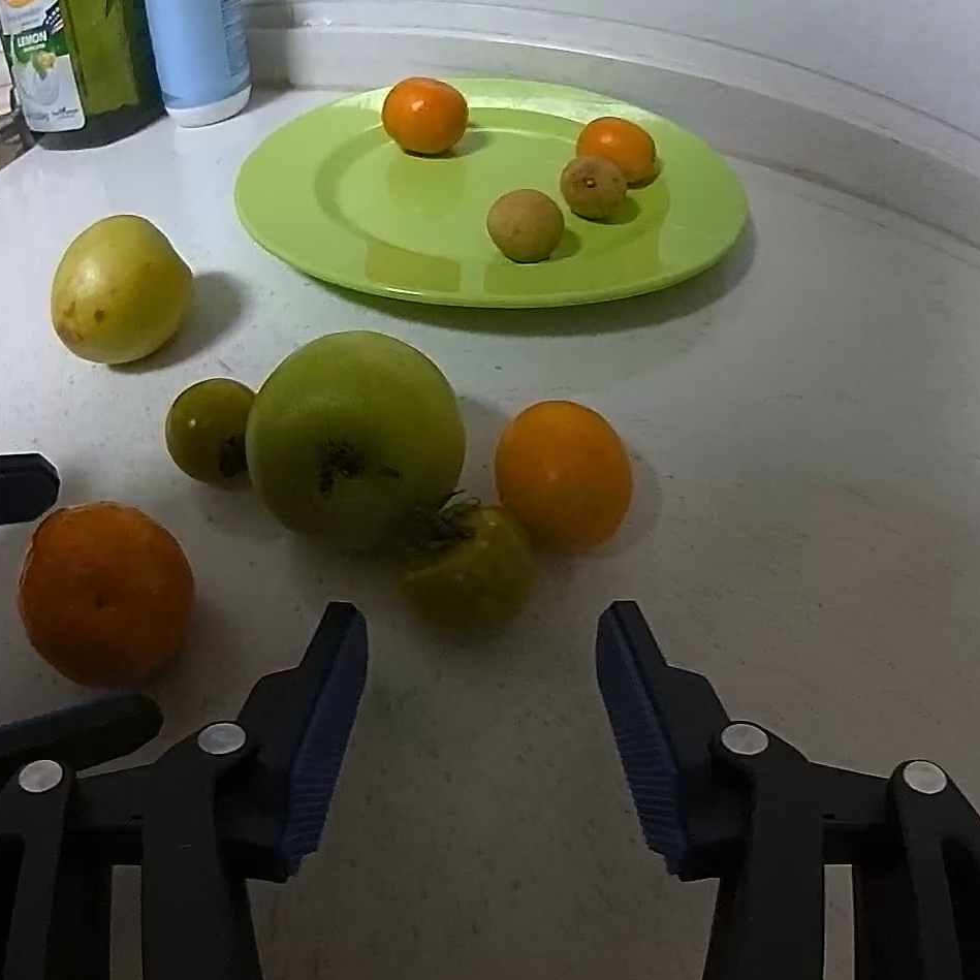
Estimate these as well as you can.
The green tomato at (469, 586) is approximately 2.7 centimetres in width.
Of the smaller orange at (422, 115) and the green tomato at (469, 586), the lower depth value goes to the green tomato.
The camera is separated from the orange fruit at (107, 591) by 10.8 centimetres.
